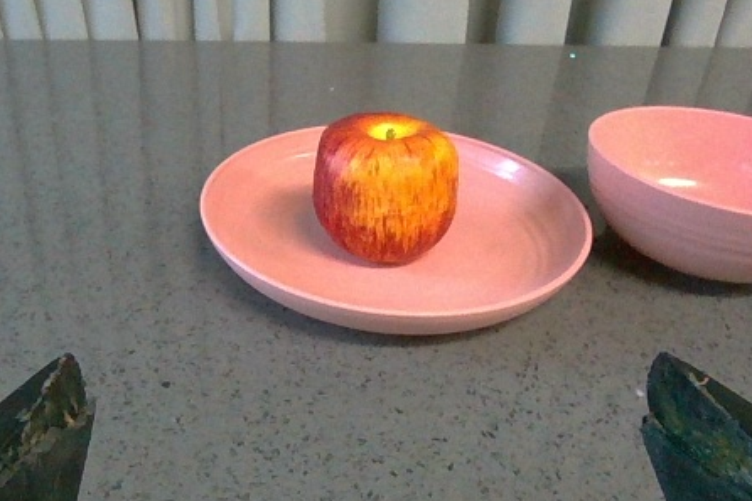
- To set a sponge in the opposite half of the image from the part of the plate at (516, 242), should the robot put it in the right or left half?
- Left
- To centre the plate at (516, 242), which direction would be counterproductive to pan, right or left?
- Left
